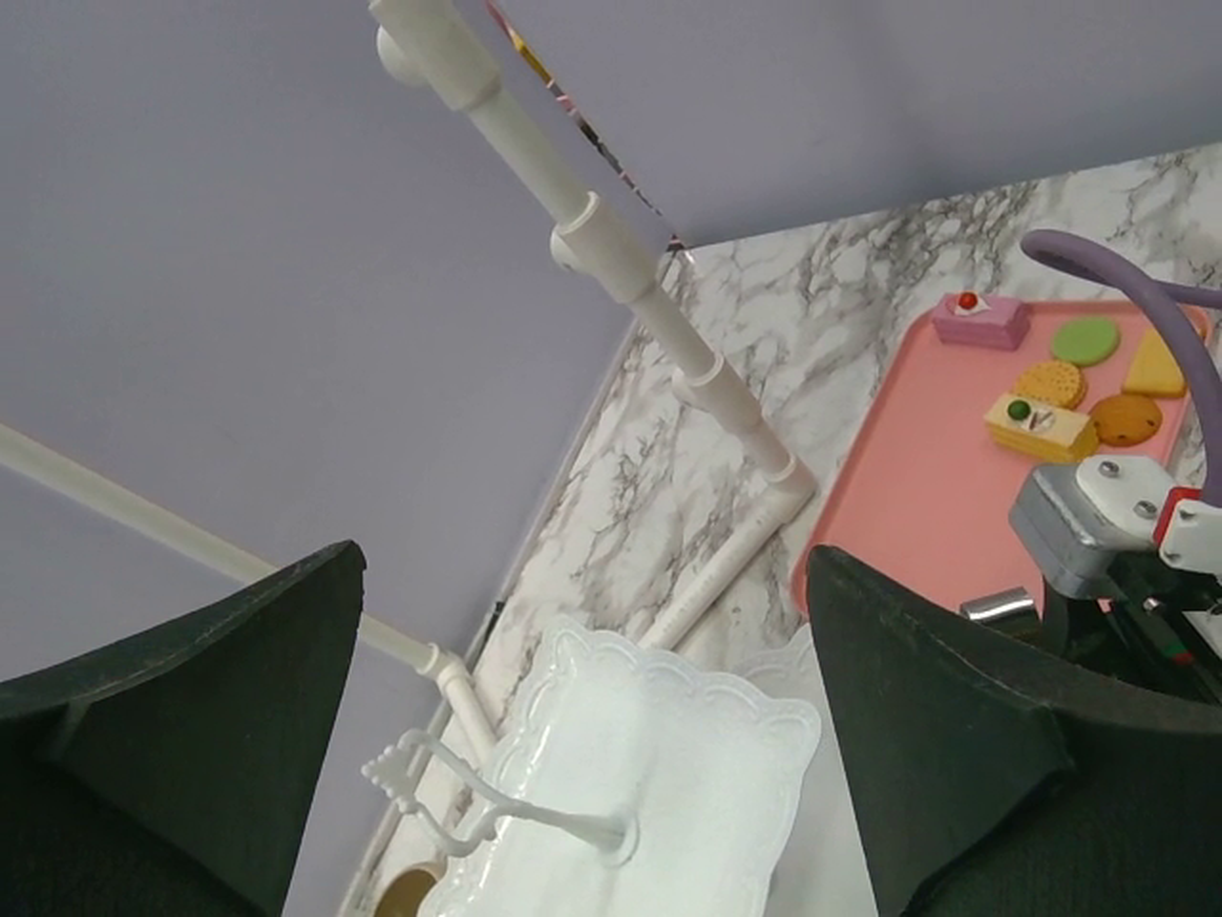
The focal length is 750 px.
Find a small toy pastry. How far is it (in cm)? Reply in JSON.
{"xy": [978, 319], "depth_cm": 59.2}
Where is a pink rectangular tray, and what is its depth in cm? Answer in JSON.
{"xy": [927, 488], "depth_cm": 57.7}
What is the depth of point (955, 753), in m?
0.09
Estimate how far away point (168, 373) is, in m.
0.61
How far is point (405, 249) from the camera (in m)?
0.75
